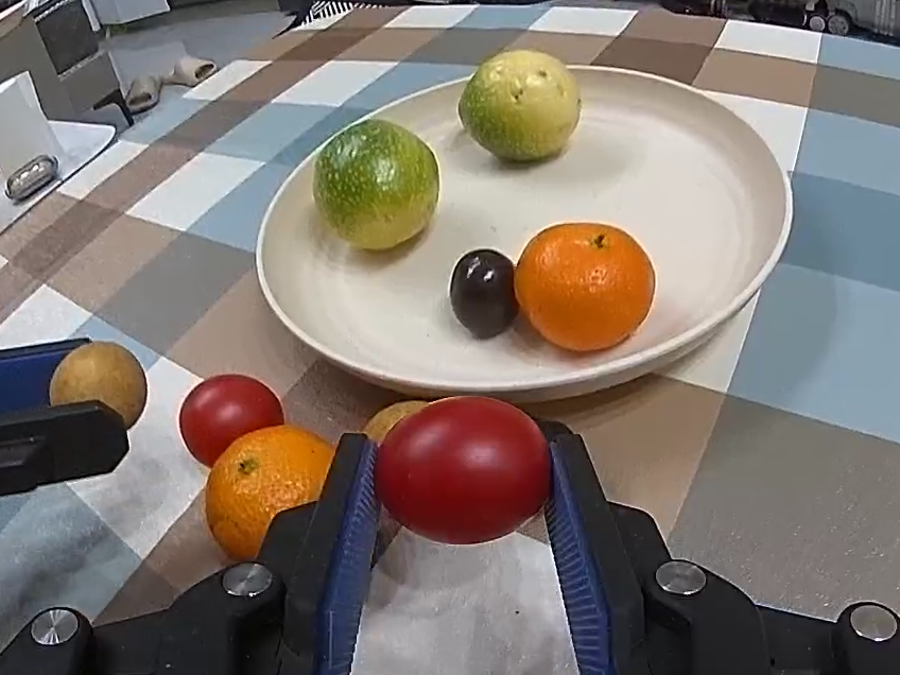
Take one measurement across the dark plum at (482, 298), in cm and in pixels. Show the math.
True size: about 3.0 cm
Edges: (478, 250), (487, 340)
Apparent size = sqrt((487 - 478)^2 + (340 - 250)^2) = 90 px
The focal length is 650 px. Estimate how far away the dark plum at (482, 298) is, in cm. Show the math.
Distance from the camera = focal length * true size / apparent size = 650 * 3.0 / 90 = 21.7 cm
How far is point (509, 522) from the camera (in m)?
0.115
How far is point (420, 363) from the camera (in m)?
0.218
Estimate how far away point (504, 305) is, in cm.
21.2
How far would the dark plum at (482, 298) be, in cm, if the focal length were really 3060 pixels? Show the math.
Distance from the camera = focal length * true size / apparent size = 3060 * 3.0 / 90 = 102.0 cm
